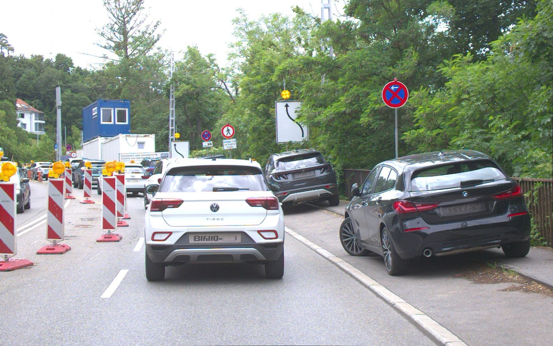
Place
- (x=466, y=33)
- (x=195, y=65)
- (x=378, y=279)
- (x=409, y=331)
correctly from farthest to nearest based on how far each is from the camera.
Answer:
(x=195, y=65) → (x=466, y=33) → (x=378, y=279) → (x=409, y=331)

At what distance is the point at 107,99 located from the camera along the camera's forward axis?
7453 cm

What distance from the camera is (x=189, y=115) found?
250ft

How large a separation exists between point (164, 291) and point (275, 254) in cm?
139

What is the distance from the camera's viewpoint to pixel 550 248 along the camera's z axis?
13603 mm

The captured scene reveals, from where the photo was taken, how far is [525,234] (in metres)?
11.7

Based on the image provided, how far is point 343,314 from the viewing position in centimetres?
996

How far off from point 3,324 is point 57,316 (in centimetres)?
65

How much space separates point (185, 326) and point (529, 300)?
3457 millimetres

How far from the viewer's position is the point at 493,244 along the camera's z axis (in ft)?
38.5

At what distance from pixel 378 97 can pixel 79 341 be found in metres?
19.3

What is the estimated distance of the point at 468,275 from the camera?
1215 cm

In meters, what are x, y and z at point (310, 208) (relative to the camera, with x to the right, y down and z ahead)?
(1.03, 1.09, 28.15)

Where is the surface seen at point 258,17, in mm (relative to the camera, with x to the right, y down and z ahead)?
(-869, -8079, 52708)

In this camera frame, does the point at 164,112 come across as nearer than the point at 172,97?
No

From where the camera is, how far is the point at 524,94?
58.3 ft

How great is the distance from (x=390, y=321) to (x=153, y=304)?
2.82 metres

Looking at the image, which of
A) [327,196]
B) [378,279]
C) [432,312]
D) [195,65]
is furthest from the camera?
[195,65]

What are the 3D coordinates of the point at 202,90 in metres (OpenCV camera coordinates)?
(-5.27, -5.71, 71.78)

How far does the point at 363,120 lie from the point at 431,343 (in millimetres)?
21913

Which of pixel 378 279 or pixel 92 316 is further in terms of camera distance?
pixel 378 279

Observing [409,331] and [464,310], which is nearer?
[409,331]

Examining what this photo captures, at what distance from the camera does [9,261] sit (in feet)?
51.5
